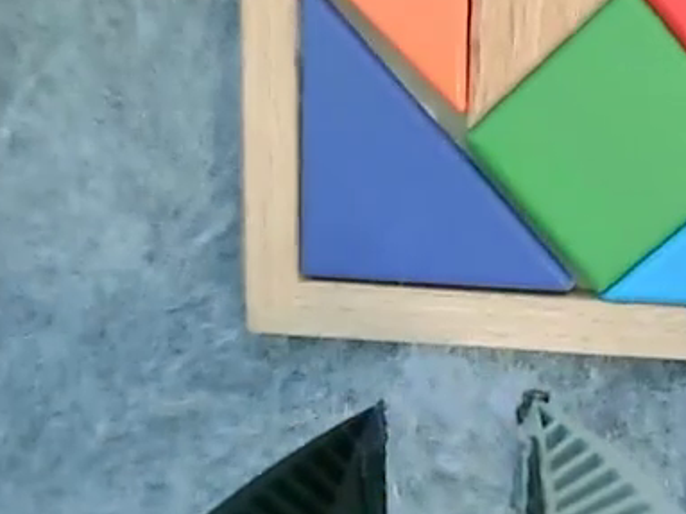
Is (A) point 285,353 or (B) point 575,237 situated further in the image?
(A) point 285,353

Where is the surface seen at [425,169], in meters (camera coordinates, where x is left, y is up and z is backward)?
(-0.014, 0.015, -0.136)

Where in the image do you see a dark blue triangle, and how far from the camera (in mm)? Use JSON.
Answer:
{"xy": [387, 196], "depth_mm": 138}

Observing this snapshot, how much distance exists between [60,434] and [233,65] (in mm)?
81

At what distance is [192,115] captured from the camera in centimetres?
15.0

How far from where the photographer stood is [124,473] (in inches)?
6.61

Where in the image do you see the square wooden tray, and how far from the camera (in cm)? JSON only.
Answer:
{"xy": [579, 325], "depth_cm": 13.7}

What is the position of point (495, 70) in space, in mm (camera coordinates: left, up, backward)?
(-25, 30, -131)

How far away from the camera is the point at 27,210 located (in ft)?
0.524

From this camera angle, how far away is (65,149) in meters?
0.156

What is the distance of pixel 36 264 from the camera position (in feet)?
0.530

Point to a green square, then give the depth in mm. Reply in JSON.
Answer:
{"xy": [611, 135], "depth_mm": 129}

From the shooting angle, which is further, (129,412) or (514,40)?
(129,412)

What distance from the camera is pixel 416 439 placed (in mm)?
156

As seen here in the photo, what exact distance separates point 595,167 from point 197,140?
7.1 cm

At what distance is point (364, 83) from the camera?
13.5cm

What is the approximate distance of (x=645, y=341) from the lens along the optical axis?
13.6 centimetres

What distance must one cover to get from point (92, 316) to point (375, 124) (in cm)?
6.8

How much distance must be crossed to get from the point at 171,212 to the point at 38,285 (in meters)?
0.031
